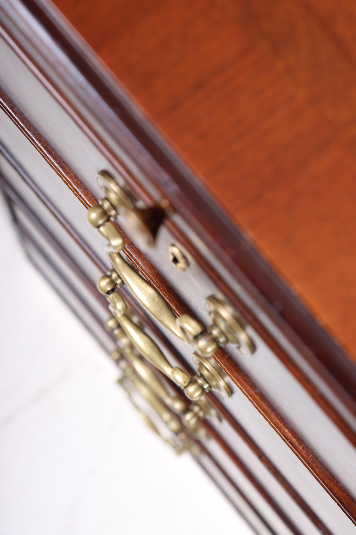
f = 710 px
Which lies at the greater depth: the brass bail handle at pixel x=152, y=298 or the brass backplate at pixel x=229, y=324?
brass bail handle
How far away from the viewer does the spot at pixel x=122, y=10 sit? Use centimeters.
29.9
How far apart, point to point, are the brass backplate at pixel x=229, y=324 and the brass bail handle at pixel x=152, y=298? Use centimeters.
6.6
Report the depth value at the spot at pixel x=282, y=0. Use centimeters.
31.1
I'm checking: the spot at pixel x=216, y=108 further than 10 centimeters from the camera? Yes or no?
yes
